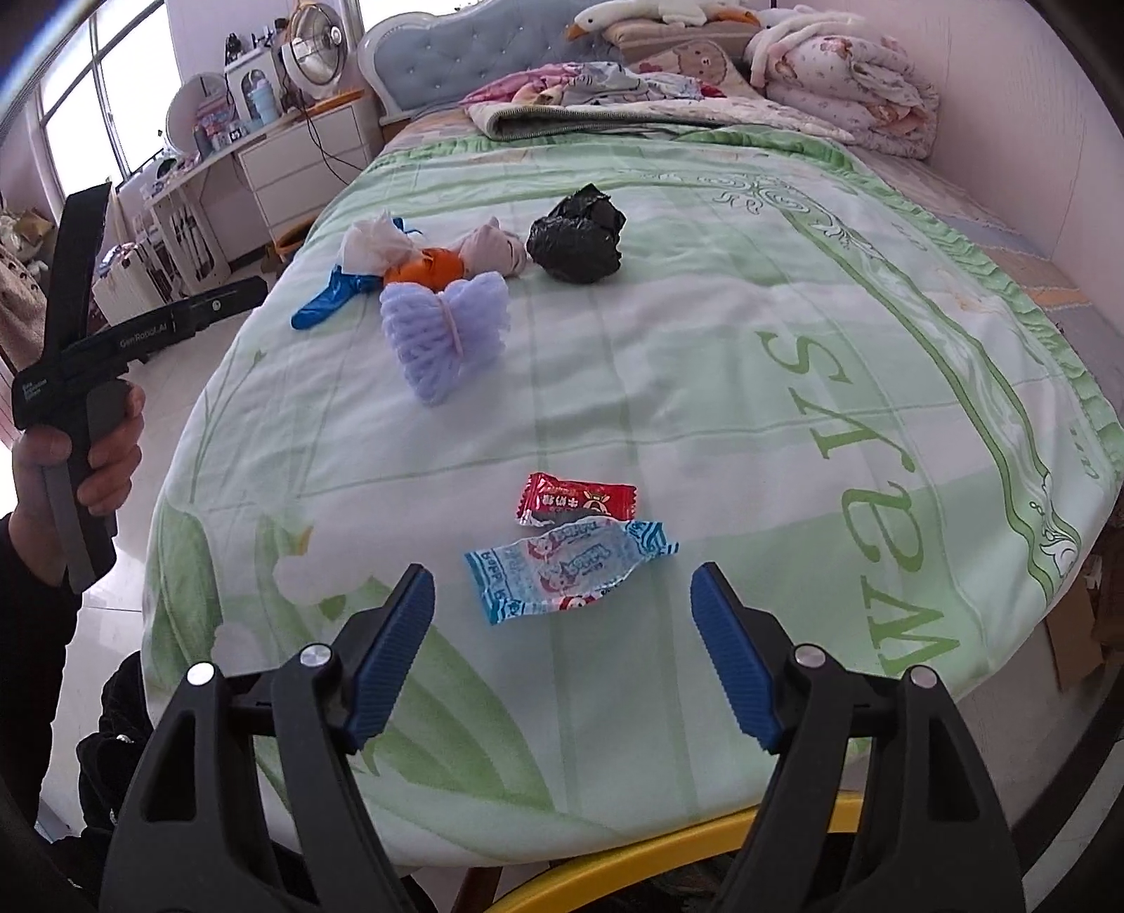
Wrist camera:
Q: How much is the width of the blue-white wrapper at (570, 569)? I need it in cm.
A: 3.3 cm wide.
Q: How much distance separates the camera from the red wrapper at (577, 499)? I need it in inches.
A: Approximately 7.0 in.
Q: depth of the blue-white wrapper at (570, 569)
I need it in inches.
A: Depth: 6.8 in.
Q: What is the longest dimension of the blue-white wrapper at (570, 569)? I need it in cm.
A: 8.0 cm end to end.
